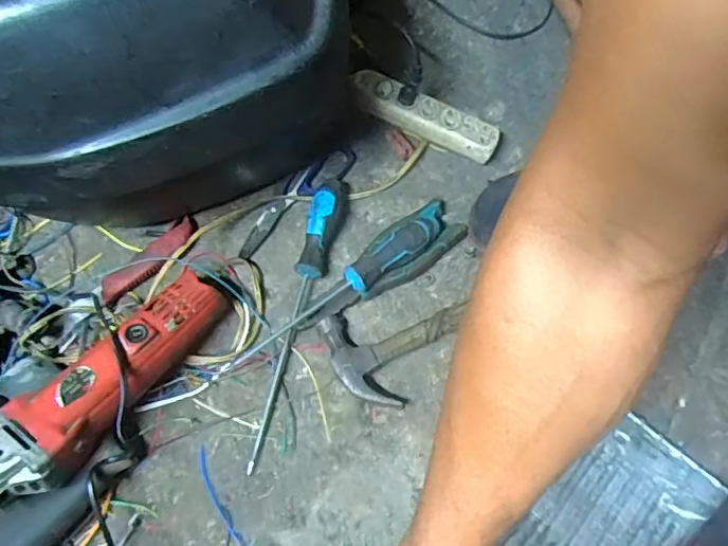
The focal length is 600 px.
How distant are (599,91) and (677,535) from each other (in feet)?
1.457

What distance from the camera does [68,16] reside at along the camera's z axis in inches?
16.18

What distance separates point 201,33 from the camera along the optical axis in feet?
1.445

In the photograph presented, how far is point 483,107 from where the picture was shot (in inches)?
29.19

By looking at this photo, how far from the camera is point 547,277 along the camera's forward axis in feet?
0.918

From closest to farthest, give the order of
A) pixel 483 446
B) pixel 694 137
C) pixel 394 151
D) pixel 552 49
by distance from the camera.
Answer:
pixel 694 137 → pixel 483 446 → pixel 394 151 → pixel 552 49

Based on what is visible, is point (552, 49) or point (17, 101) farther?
point (552, 49)

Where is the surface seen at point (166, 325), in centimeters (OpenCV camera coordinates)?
(-18.0, 4.8, 54.6)

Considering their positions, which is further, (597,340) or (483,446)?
(483,446)

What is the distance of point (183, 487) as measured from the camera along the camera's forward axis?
1.822ft

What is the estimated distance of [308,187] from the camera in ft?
2.216

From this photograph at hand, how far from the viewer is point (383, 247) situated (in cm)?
61.2

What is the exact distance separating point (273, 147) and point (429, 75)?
268mm

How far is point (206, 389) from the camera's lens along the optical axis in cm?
59.2

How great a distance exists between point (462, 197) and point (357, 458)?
31.2 cm

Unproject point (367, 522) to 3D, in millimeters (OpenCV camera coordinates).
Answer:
(3, 224, 540)

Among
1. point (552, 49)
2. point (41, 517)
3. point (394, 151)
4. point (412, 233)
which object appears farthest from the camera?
point (552, 49)

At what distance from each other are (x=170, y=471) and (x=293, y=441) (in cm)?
11.6

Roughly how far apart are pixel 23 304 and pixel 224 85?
1.047ft

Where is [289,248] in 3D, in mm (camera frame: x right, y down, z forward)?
(-82, -27, 661)

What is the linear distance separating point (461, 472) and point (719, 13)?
9.66 inches

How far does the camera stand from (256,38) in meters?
0.461

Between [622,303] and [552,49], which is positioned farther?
[552,49]
